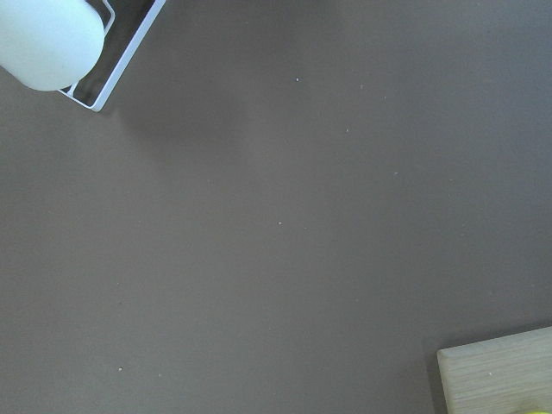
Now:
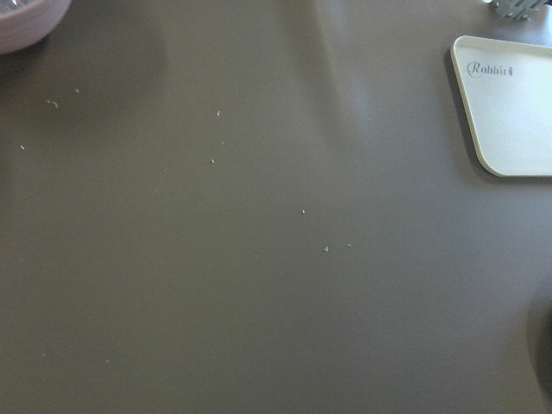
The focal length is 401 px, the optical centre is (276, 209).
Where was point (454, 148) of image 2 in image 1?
out of view
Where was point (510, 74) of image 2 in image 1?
out of view
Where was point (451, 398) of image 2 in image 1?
out of view
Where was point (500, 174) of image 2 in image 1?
out of view
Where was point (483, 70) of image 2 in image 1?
out of view
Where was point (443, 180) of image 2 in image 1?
out of view
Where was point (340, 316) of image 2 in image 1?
out of view
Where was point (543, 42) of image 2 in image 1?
out of view
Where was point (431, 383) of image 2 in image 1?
out of view
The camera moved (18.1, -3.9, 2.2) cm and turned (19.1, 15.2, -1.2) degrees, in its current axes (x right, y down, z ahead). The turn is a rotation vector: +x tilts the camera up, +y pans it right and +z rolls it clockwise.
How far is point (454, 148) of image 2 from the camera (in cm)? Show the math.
Match in image 1: out of view, so can't triangulate
Depth by eye: about 54.2 cm
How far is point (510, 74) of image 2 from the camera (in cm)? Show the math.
Match in image 1: out of view, so can't triangulate
Depth by eye: about 61.7 cm
